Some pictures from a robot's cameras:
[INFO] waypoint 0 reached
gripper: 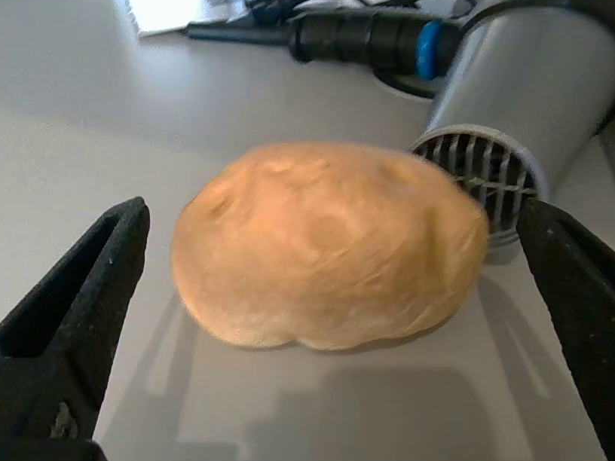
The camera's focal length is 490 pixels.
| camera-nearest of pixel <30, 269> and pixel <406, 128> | pixel <30, 269> |
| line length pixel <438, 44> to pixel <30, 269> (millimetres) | 218 |
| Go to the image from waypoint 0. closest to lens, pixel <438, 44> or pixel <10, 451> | pixel <10, 451> |
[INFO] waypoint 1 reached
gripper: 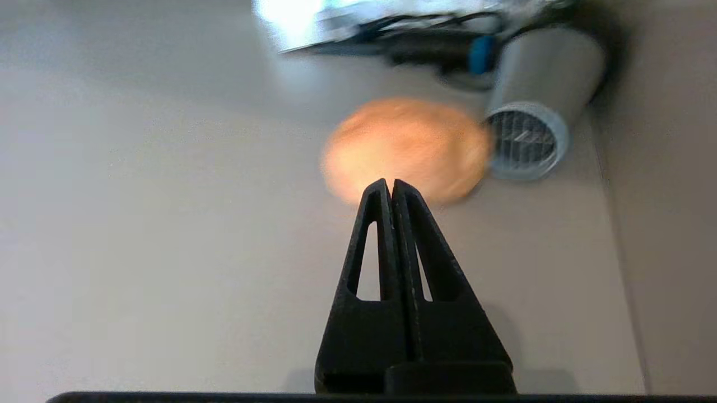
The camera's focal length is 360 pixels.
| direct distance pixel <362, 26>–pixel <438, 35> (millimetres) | 87 |
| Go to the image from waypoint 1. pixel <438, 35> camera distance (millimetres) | 334 |
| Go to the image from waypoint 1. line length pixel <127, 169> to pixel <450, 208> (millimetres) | 223 |
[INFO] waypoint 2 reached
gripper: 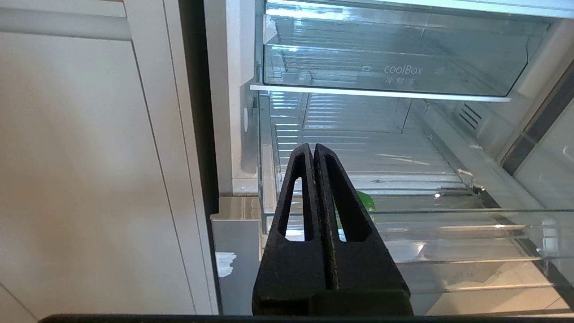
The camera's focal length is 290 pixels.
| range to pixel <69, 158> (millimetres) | 532 |
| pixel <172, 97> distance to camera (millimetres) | 494 |
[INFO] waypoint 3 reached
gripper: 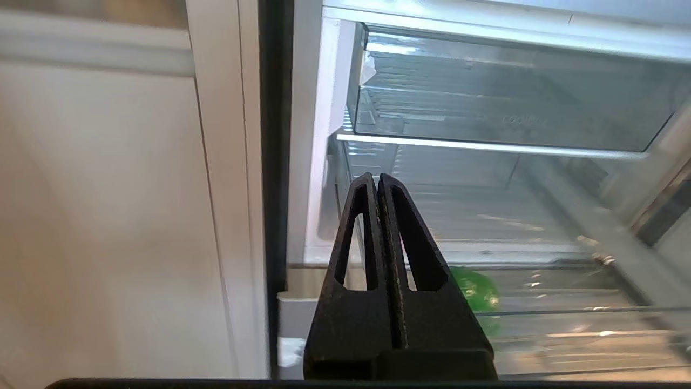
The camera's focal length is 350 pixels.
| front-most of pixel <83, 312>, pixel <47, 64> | pixel <47, 64> |
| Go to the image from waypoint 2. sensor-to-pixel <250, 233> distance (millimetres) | 613 |
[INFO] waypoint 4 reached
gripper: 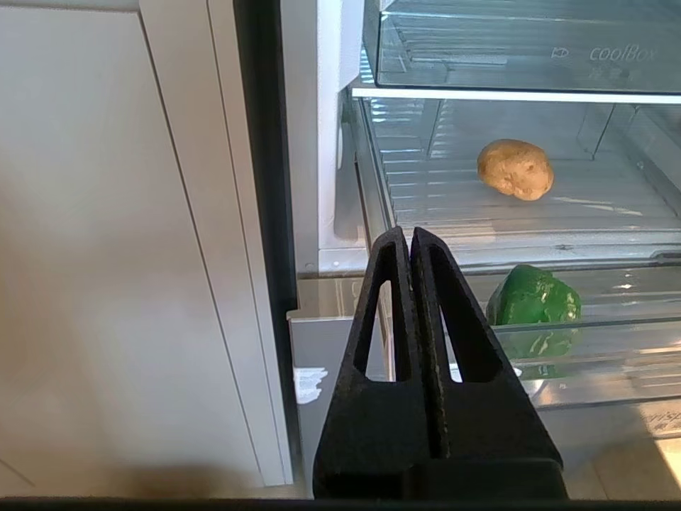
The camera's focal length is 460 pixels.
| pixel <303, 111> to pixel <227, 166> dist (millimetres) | 114 |
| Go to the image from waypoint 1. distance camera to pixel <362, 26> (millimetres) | 376 |
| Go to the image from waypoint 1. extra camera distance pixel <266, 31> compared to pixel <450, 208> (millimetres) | 176 |
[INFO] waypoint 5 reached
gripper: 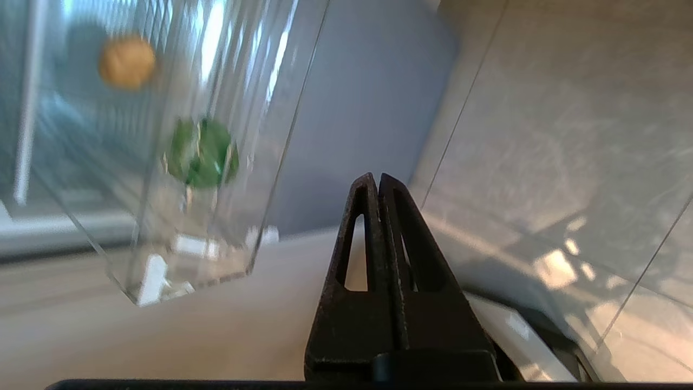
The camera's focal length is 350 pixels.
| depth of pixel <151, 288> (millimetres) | 361 |
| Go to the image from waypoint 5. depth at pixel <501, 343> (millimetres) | 827 |
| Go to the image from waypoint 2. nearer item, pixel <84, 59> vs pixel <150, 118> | pixel <84, 59> |
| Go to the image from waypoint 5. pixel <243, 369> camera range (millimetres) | 1001 |
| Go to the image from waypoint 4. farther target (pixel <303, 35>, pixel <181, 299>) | pixel <181, 299> |
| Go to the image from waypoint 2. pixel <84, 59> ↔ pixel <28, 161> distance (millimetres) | 242 |
